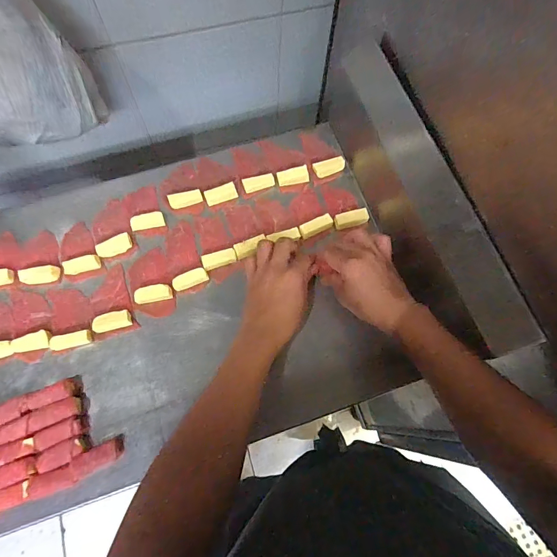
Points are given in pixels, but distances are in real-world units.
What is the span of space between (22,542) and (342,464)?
1319 millimetres

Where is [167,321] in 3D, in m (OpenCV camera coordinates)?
(-0.151, 0.058, 0.518)

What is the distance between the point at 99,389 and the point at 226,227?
27.8cm

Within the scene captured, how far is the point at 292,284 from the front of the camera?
463 mm

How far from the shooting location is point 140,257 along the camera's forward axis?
0.55m

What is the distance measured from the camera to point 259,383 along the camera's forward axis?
0.41m

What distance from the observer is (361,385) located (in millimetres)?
506

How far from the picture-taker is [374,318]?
44.2 centimetres

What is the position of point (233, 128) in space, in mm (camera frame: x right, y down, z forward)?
(-108, -358, 907)

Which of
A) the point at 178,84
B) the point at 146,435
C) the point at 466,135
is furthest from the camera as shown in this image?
the point at 178,84

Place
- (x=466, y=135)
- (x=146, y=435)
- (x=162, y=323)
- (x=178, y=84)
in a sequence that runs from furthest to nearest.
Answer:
(x=178, y=84) > (x=162, y=323) > (x=146, y=435) > (x=466, y=135)

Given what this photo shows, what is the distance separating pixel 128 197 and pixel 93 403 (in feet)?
0.98

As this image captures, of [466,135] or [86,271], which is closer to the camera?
[466,135]

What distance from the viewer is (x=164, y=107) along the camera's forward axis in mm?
835

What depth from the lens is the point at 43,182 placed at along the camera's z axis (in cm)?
82.0

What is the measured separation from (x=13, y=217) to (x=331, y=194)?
0.49 meters

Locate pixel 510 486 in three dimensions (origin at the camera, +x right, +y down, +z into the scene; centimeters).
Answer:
(21.7, 19.5, 35.6)

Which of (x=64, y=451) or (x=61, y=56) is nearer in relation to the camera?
(x=64, y=451)

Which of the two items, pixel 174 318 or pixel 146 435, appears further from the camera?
pixel 174 318

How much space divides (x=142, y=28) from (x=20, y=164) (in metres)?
0.36

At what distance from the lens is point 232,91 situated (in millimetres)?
848

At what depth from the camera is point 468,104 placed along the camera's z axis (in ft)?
1.27

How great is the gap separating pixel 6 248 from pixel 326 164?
0.49m
